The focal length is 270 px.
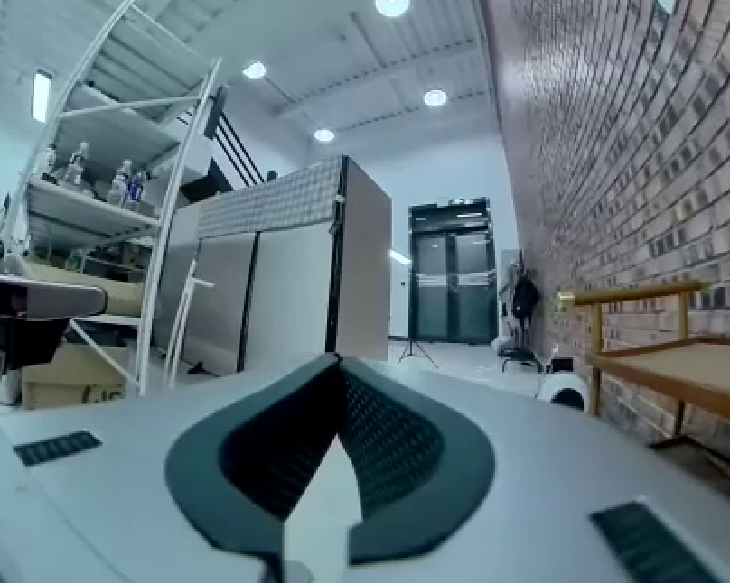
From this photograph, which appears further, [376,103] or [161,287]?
[376,103]

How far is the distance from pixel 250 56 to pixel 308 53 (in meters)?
4.131

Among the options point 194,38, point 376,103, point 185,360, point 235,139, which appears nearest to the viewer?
point 194,38

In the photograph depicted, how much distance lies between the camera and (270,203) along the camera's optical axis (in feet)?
7.000

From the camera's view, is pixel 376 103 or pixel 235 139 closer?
pixel 235 139

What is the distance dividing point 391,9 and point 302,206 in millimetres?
3541

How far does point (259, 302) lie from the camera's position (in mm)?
2097

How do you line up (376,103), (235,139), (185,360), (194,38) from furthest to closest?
1. (376,103)
2. (235,139)
3. (185,360)
4. (194,38)

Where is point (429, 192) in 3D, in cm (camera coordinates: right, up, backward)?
(156.2, 230.2, -612.2)

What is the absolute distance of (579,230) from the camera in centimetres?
147.7

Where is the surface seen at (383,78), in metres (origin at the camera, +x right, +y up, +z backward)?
(0.502, 4.552, -4.752)

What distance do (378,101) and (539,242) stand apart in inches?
209.55

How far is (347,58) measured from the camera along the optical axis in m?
4.385

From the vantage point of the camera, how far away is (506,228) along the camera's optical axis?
5322 millimetres

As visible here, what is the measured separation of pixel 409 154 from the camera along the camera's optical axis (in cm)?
632.4

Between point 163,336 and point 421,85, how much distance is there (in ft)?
22.709

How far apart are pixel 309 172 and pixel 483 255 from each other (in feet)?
15.841

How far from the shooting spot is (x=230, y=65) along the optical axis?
1545 millimetres

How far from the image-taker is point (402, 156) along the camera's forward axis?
21.030 ft

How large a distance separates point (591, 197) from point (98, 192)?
9.127 feet

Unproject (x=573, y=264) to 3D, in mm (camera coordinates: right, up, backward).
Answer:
(1458, 118, -1691)

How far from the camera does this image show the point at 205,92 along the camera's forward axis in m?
0.979

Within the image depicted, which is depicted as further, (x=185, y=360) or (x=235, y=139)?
(x=235, y=139)
